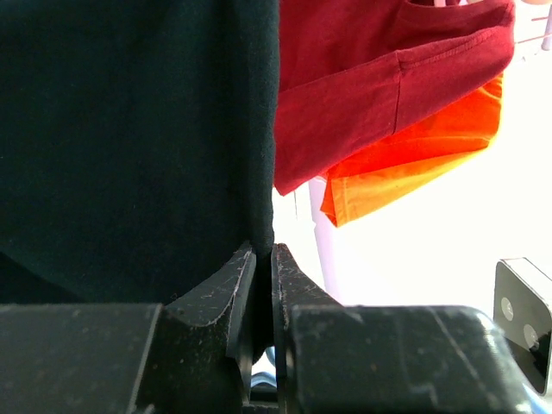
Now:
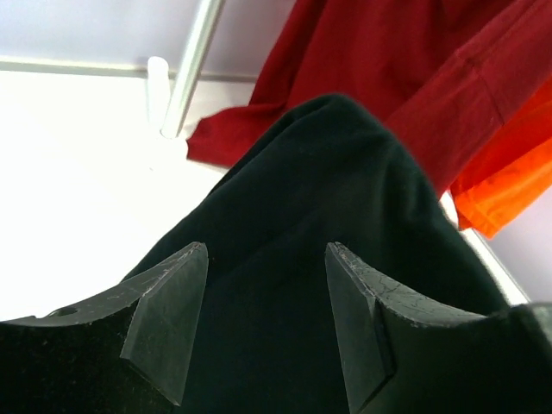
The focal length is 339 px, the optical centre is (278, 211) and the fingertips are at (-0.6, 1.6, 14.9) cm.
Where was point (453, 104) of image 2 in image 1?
[371, 95]
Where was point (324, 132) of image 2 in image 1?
out of view
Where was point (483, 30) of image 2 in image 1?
[420, 46]
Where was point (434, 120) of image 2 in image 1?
[351, 101]
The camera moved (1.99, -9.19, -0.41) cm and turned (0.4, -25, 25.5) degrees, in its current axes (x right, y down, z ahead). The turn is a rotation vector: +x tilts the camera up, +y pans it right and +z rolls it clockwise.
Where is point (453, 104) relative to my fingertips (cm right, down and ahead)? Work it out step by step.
In image 1: (371, 95)
Lens distortion: small
Without the rotation = (371, 95) rotated by (-0.4, 25, -25.5) degrees = (478, 2)
Disparity in y = 2 - 104 = -102 px
Pixels from centre = 2 - 211 = -209 px
Depth = (focal length * move down - pixels from centre * move ahead) / disparity = (339 * (-9.19) - (-209) * (-0.41)) / (-102) = (-3115.41 - 85.69) / (-102) = -3201.1 / (-102) = 31.4 cm
Right of the camera ≈ 16.4 cm
Down from the camera ≈ -10.1 cm
From the fingertips = (right, down, depth) - fingertips = (16.4, -10.1, 31.4) - (-0.6, 1.6, 14.9) = (17.0, -11.7, 16.5) cm
If I closed now, would that point be between the fingertips? no
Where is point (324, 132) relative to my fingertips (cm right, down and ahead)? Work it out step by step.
In image 1: out of view, so can't triangulate
Depth by eye ≈ 16.3 cm
Right of the camera = (x - centre x) * depth / focal length = (324 - 278) * 16.3 / 339 = 2.2 cm
Down from the camera = (y - centre y) * depth / focal length = (132 - 211) * 16.3 / 339 = -3.8 cm
From the fingertips = (right, down, depth) - fingertips = (2.2, -3.8, 16.3) - (-0.6, 1.6, 14.9) = (2.8, -5.4, 1.4) cm
If I closed now, would that point be between the fingertips? no
